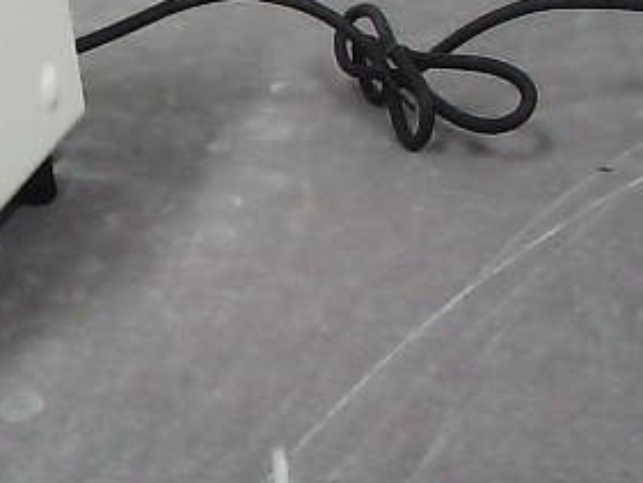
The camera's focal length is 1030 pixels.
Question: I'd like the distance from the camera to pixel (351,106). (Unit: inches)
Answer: The range from the camera to pixel (351,106) is 22 inches.

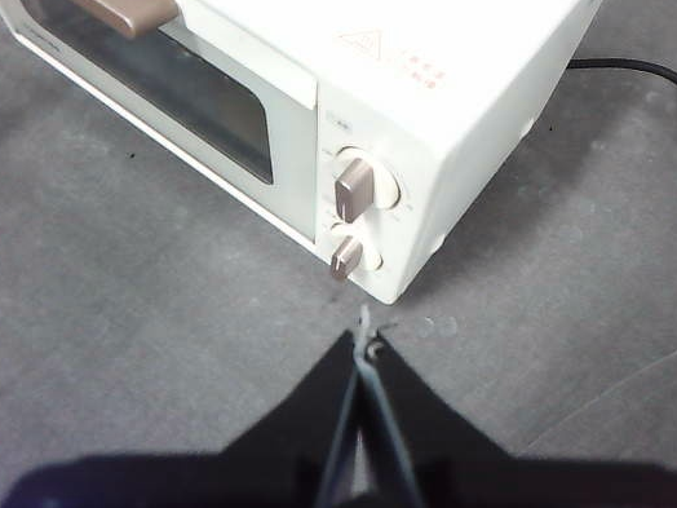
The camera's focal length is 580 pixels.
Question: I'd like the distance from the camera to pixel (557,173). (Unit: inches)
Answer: The range from the camera to pixel (557,173) is 18 inches.

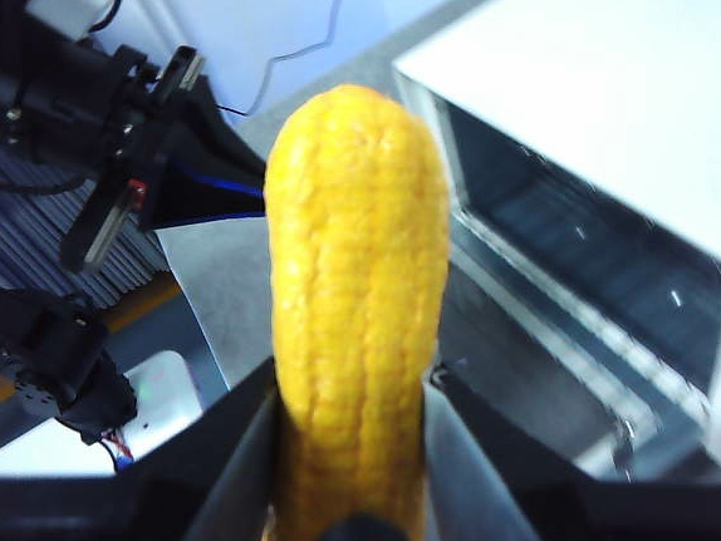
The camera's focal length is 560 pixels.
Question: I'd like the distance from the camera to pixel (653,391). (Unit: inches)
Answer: The range from the camera to pixel (653,391) is 16 inches.

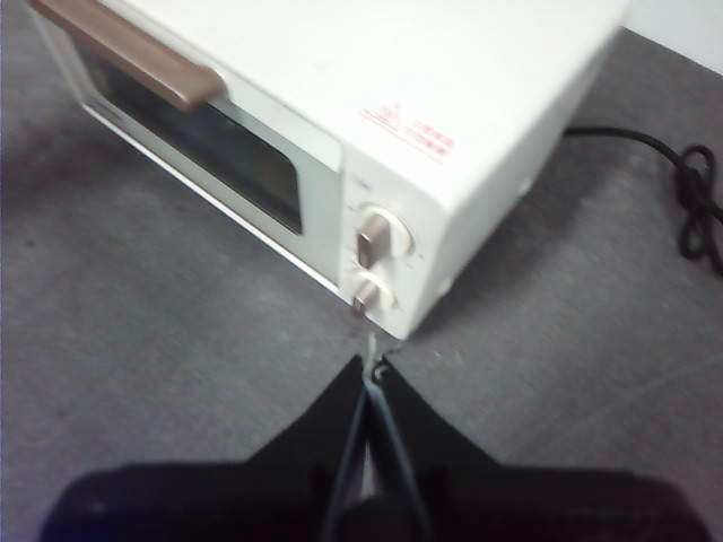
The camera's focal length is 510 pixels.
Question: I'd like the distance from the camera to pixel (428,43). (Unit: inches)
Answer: The range from the camera to pixel (428,43) is 11 inches.

